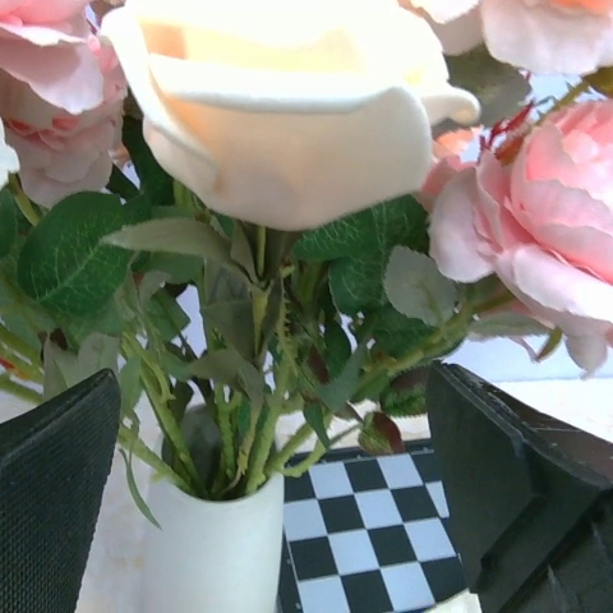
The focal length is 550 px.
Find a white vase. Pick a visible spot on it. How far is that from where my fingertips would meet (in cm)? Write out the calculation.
Where the fingertips would meet: pixel (279, 378), depth ≈ 14.9 cm
White vase: pixel (212, 554), depth ≈ 29.4 cm
Ahead = object depth - fingertip depth = 29.4 - 14.9 = 14.5 cm
Right of the fingertips ≈ -3.6 cm
Down from the fingertips ≈ 11.4 cm
Total distance = sqrt(ahead^2 + right^2 + down^2) = sqrt(14.5^2 + (-3.6)^2 + 11.4^2) = 18.8 cm
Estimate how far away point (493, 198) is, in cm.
12.6
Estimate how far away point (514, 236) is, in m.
0.12
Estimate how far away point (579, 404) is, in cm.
66.3
